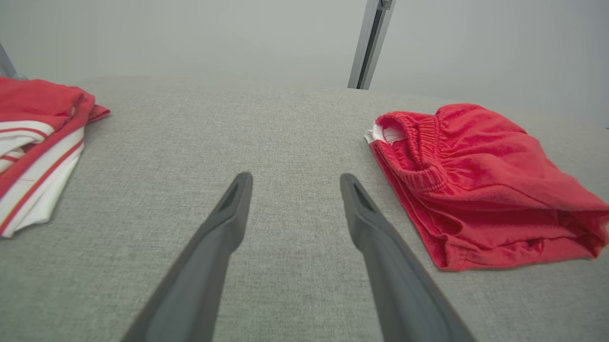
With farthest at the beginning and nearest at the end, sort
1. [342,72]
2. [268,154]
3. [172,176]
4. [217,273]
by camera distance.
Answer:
[342,72]
[268,154]
[172,176]
[217,273]

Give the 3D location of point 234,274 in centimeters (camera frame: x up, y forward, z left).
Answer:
(-6.7, 14.3, 4.2)

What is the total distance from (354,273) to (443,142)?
143 millimetres

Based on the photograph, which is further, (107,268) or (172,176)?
(172,176)

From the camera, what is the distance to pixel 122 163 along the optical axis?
20.0cm

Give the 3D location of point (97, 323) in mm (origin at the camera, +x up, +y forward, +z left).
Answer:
(-84, 118, 110)

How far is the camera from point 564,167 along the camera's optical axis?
0.874ft

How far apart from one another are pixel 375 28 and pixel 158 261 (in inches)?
28.04

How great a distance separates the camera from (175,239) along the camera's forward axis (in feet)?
0.506

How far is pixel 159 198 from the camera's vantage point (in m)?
0.176

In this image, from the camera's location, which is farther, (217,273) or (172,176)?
(172,176)

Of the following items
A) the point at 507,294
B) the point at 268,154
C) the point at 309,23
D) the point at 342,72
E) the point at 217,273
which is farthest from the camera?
the point at 342,72

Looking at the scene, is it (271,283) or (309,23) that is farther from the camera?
(309,23)

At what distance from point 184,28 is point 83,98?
465 millimetres

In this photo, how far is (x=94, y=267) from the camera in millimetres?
137

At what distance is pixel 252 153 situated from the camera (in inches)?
8.79

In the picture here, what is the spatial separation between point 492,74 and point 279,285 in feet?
2.901

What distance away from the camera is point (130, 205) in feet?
0.556

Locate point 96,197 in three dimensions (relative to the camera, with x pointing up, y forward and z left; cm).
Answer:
(-2.4, 17.2, 15.7)

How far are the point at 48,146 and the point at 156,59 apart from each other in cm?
56.0

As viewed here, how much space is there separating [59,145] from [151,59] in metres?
0.560

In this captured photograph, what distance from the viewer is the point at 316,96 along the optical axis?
0.342m

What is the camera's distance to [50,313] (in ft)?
0.385
